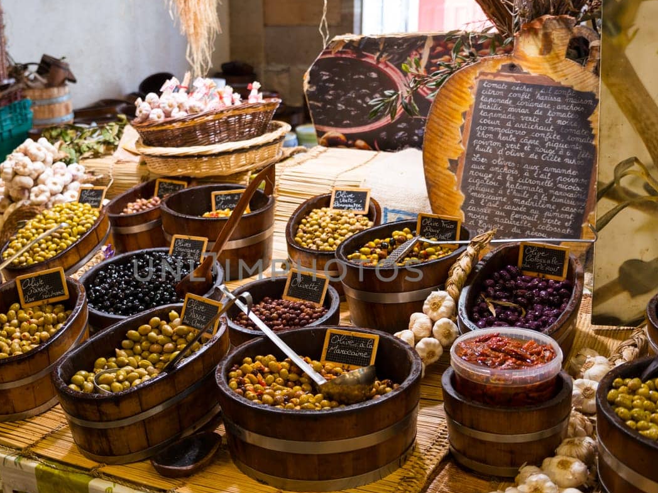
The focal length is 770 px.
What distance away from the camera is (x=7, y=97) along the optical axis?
5468 mm

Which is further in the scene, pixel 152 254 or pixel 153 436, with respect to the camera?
pixel 152 254

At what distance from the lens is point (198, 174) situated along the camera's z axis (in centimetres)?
382

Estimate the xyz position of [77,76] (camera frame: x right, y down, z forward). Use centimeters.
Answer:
(-239, -162, 720)

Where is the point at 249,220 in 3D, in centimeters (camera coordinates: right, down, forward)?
(-33, -11, 321)

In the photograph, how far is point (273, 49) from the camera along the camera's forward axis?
28.7ft

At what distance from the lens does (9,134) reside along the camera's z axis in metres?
5.60

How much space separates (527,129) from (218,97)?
180 centimetres

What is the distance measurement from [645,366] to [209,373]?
112 centimetres

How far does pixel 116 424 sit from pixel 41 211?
2.04 meters

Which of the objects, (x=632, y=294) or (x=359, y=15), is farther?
(x=359, y=15)

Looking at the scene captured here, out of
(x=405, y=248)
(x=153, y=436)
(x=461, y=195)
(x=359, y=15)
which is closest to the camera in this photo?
(x=153, y=436)

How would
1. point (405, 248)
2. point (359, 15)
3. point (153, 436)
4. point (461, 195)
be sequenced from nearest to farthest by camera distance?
point (153, 436) < point (405, 248) < point (461, 195) < point (359, 15)

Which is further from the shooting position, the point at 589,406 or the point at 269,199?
the point at 269,199

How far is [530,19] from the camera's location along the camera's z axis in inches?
124

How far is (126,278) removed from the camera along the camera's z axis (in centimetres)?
282

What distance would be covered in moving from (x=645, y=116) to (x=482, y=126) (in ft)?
2.74

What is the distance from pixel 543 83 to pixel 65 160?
2.73m

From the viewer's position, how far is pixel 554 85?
3.13m

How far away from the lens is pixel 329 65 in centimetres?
441

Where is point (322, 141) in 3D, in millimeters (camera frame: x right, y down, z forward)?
(-40, -623, 4586)

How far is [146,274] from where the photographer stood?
9.56ft

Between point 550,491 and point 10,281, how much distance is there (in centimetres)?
191
